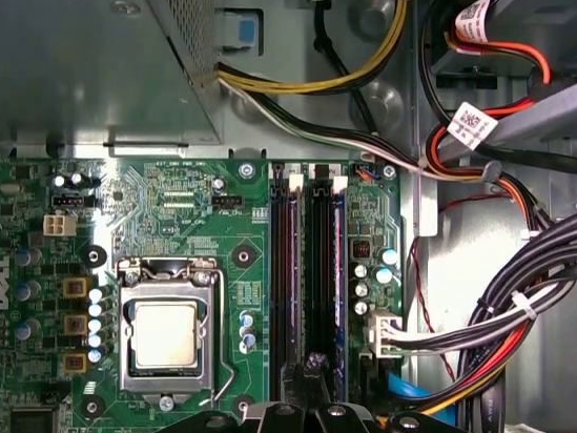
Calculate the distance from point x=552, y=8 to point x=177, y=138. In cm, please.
Just about 16.6 centimeters.
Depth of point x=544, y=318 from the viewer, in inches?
Looks like 9.3 inches.
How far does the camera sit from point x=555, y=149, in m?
0.176 meters, roughly.
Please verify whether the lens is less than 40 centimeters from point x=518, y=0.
yes
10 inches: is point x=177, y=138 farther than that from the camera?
no
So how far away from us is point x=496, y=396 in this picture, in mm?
Its depth is about 162 millimeters.
